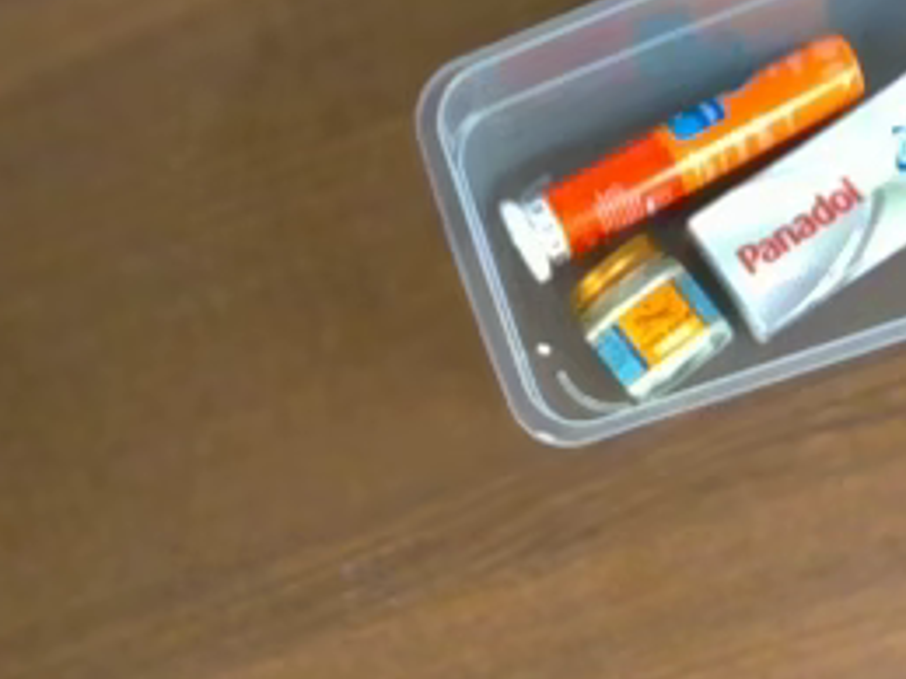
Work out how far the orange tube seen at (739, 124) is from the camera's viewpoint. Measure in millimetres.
420
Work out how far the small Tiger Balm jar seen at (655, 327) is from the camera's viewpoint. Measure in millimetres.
419
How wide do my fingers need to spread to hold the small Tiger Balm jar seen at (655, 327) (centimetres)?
4.4
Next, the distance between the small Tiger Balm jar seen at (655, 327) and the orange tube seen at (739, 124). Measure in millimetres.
82
